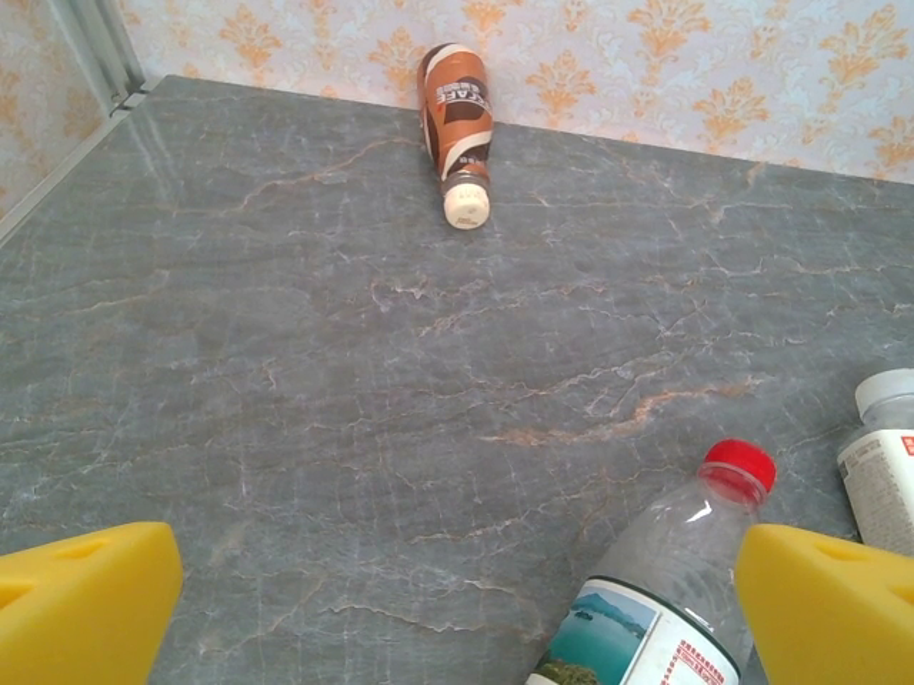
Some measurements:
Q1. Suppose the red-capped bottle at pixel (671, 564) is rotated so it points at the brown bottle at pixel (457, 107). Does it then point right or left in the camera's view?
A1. left

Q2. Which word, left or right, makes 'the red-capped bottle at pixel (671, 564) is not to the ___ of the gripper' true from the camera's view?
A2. left

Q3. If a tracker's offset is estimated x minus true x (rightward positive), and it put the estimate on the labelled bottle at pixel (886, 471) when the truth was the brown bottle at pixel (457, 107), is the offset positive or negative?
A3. positive

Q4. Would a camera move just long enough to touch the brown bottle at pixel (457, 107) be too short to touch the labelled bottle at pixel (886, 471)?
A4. no

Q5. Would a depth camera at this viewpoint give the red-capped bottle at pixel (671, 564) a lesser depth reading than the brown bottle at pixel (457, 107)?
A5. yes

